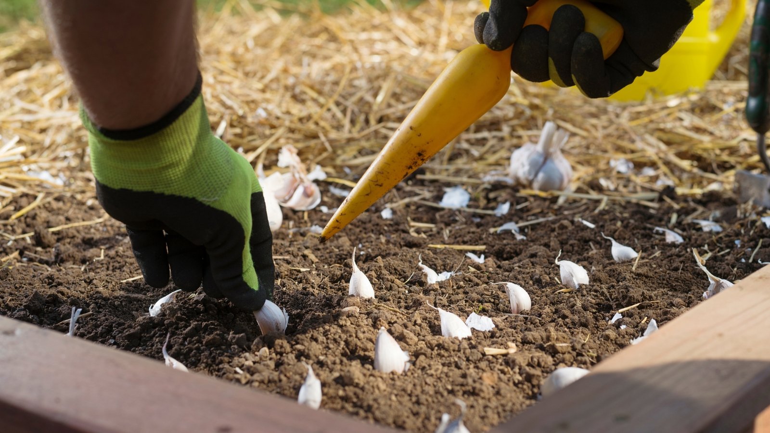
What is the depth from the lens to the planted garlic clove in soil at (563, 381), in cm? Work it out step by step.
Edges: (541, 396), (588, 370)
Actual size across the view ≈ 3.3 cm
Apparent size = √((588 - 541)² + (396 - 370)²) = 54 px
Focal length ≈ 1620 px
Distance = focal length · actual size / apparent size = 1620 · 3.3 / 54 = 99.0 cm
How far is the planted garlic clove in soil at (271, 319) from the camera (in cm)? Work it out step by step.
Edges: (254, 317), (288, 317)
Actual size across the view ≈ 2.3 cm
Apparent size = 288 - 254 = 34 px
Distance = focal length · actual size / apparent size = 1620 · 2.3 / 34 = 109.6 cm
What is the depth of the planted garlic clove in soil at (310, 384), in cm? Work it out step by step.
Edges: (310, 365), (302, 404)
Actual size across the view ≈ 2.5 cm
Apparent size = √((310 - 302)² + (404 - 365)²) = 40 px
Distance = focal length · actual size / apparent size = 1620 · 2.5 / 40 = 101.2 cm
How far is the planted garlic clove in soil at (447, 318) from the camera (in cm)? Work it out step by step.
Edges: (427, 303), (471, 335)
Actual size across the view ≈ 3.7 cm
Apparent size = √((471 - 427)² + (335 - 303)²) = 54 px
Distance = focal length · actual size / apparent size = 1620 · 3.7 / 54 = 111.0 cm
